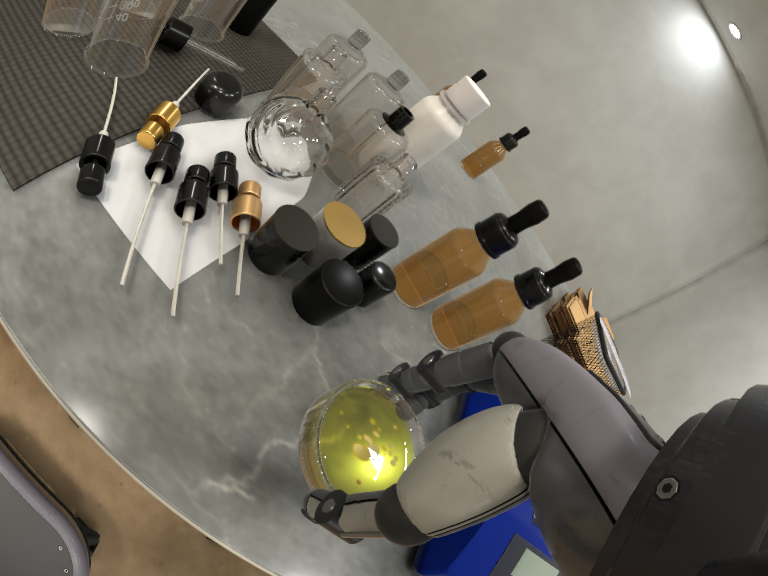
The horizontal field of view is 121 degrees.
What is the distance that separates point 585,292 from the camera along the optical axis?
2.751 m

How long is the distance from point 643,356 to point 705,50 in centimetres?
232.3

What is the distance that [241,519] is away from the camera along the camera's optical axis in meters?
0.111

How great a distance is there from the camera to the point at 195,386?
0.124 metres

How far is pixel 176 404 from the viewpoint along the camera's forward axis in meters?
0.115

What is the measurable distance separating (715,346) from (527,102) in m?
2.170

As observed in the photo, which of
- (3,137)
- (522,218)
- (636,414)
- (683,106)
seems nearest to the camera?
(636,414)

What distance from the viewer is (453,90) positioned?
0.235m

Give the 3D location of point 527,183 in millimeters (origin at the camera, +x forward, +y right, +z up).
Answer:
(2466, 1061, 773)

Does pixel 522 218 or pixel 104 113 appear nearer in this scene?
pixel 104 113

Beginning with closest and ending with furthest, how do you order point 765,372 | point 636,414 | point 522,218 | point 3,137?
point 636,414, point 3,137, point 522,218, point 765,372

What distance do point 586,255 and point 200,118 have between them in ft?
9.724

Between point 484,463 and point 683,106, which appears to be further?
point 683,106

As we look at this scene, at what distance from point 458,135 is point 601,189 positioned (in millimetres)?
2608

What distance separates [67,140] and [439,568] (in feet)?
0.876

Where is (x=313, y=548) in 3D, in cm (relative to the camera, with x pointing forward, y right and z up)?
(12.4, -3.0, -11.1)

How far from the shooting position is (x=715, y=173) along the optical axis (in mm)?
1807

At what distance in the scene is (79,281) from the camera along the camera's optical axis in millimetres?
103

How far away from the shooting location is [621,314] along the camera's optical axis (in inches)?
107.15

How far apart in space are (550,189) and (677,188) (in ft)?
3.411

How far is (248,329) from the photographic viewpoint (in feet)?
0.502

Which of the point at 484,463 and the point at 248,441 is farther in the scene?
the point at 248,441

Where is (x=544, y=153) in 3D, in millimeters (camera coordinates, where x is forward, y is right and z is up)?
(2299, 1147, 961)
